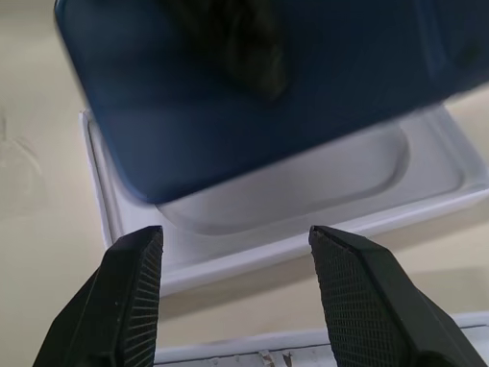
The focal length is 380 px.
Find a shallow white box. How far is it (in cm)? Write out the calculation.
Location: (407, 170)
Endpoints: (99, 204), (480, 199)
Span in the image = sqrt((480 - 99)^2 + (204 - 199)^2) = 381 px
True span: about 16.9 cm
Distance = focal length * true span / span in the image = 380 * 16.9 / 381 = 16.9 cm
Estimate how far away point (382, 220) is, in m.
0.159
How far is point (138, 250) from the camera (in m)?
0.079
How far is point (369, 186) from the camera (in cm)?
16.7
